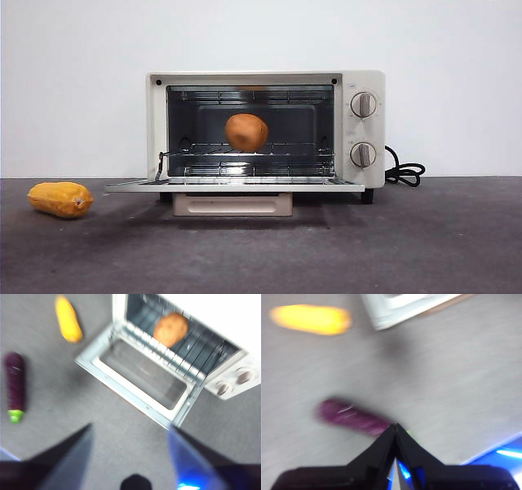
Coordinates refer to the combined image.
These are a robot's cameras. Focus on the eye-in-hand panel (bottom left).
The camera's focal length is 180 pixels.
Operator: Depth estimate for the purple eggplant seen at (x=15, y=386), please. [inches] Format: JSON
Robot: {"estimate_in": 16.5}
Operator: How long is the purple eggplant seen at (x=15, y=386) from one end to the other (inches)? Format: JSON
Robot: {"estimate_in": 6.6}
